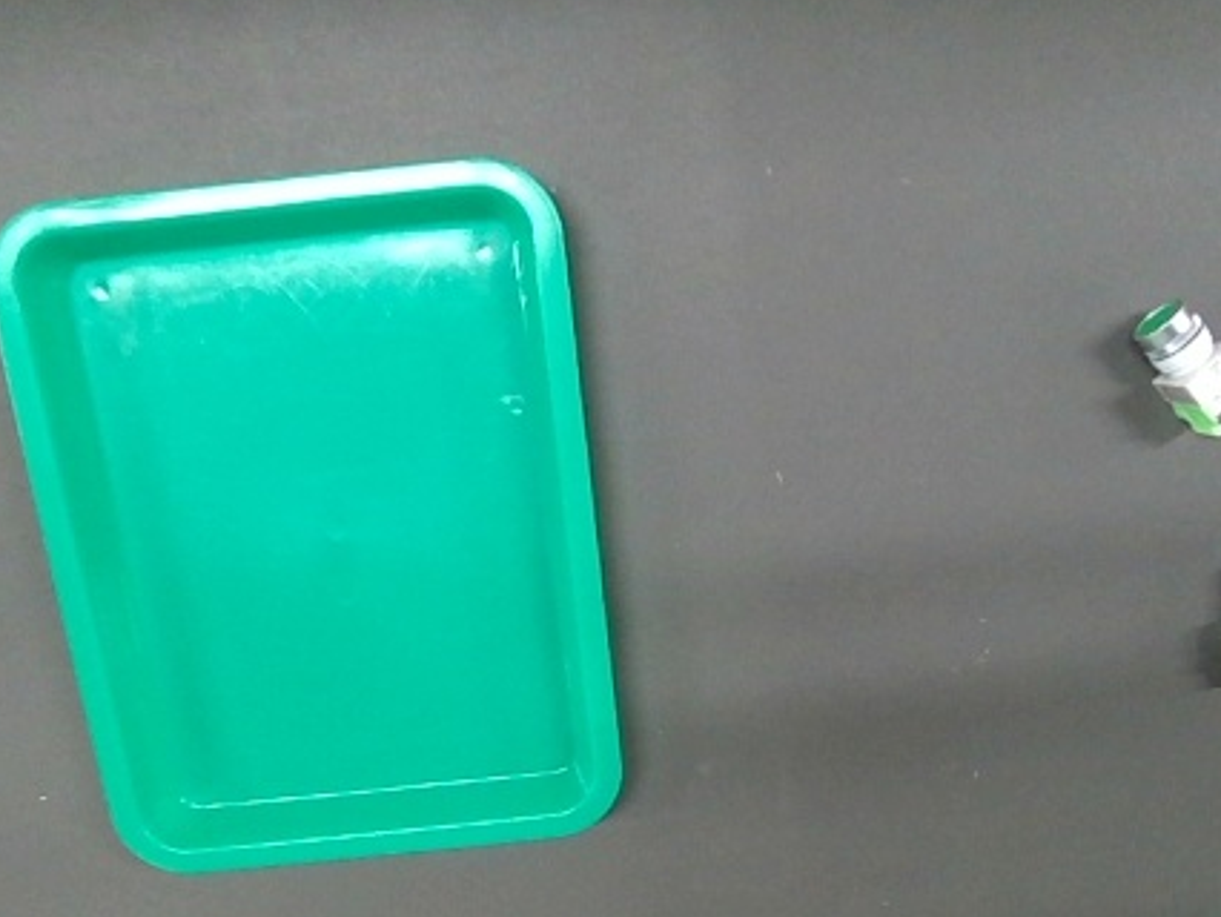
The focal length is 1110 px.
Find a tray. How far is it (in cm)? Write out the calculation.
Location: (308, 511)
Endpoints: (266, 180), (346, 858)
Size in the image = √((346 - 266)² + (858 - 180)²) = 683 px
Physical size ≈ 33.4 cm
Depth = focal length × physical size / size in the image = 1110 × 33.4 / 683 = 54.3 cm
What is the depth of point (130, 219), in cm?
50.2
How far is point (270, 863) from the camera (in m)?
0.580
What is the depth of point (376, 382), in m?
0.544
